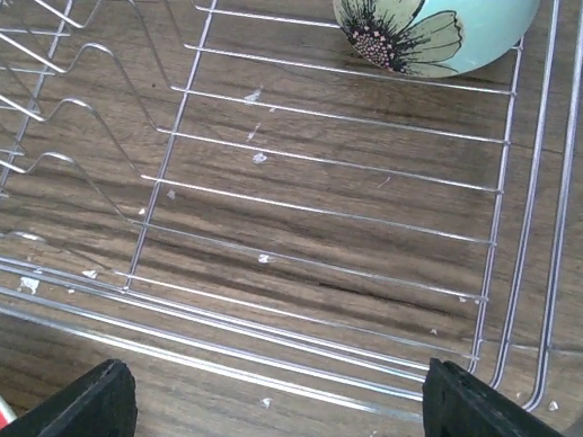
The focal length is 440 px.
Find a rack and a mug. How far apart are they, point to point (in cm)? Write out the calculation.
Rack: at (44, 10), depth ≈ 34.9 cm
Mug: at (423, 18), depth ≈ 22.8 cm
Difference across the image ≈ 26.9 cm
Depth difference = 34.9 - 22.8 = 12.1 cm
Distance = sqrt(difference across the image^2 + depth difference^2) = sqrt(26.9^2 + 12.1^2) = 29.5 cm
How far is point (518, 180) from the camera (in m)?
0.262
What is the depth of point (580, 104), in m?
0.267
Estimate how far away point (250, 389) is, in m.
0.259
